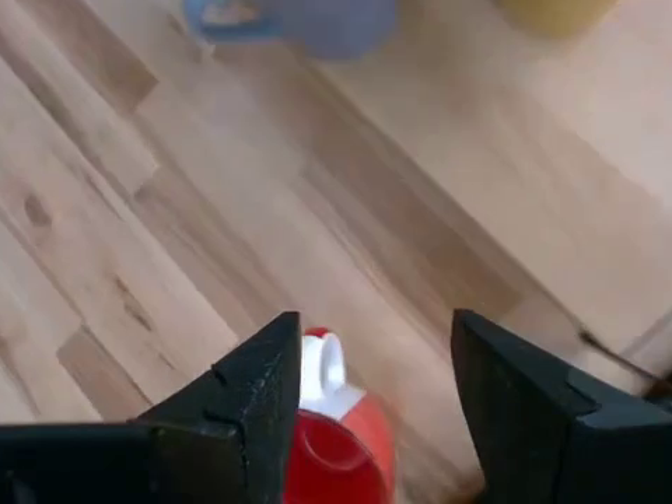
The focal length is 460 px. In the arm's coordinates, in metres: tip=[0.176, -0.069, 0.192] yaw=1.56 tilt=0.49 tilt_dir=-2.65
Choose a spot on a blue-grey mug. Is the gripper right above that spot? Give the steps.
Blue-grey mug: at (338, 28)
Where the gripper would land: (428, 301)
Gap right in the image: about -0.038 m
Gap up in the image: about 0.143 m
Image right, in the arm's axes = (cos(yaw), sin(yaw)) = (cos(1.56), sin(1.56)) = (0.011, 1.000)
Image up, in the arm's axes = (-sin(yaw), cos(yaw)) = (-1.000, 0.011)
Move = gap right * image right + gap up * image up = -0.038 * (0.011, 1.000) + 0.143 * (-1.000, 0.011) = (-0.143, -0.036) m
Goal = tip + move = (0.176, -0.069) + (-0.143, -0.036) = (0.033, -0.105) m
Distance to move = sqrt((-0.143)^2 + (-0.036)^2) = 0.147 m
Lined up (within 0.02 m)? 0.147 >= 0.02, so no
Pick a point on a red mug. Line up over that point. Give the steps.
Red mug: at (342, 468)
Where the gripper would land: (428, 301)
Gap right in the image: about -0.059 m
Gap up in the image: about -0.114 m
Image right, in the arm's axes = (cos(yaw), sin(yaw)) = (cos(1.56), sin(1.56)) = (0.011, 1.000)
Image up, in the arm's axes = (-sin(yaw), cos(yaw)) = (-1.000, 0.011)
Move = gap right * image right + gap up * image up = -0.059 * (0.011, 1.000) + (-0.114) * (-1.000, 0.011) = (0.113, -0.060) m
Goal = tip + move = (0.176, -0.069) + (0.113, -0.060) = (0.289, -0.129) m
Distance to move = sqrt(0.113^2 + (-0.060)^2) = 0.128 m
Lined up before moving (within 0.02 m)? 0.128 >= 0.02, so no
